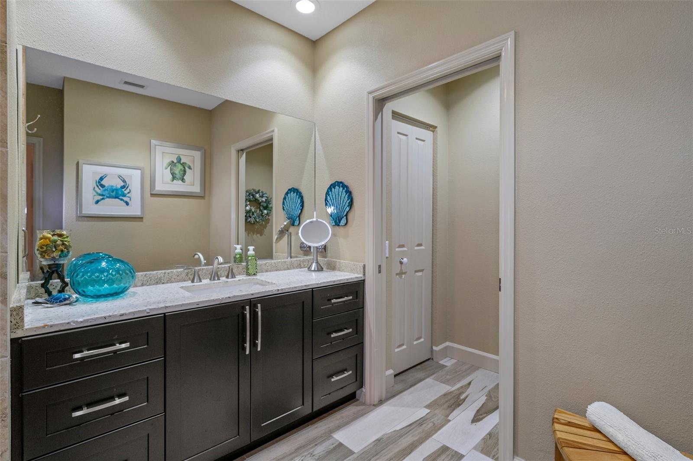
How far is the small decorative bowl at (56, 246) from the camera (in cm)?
137.3
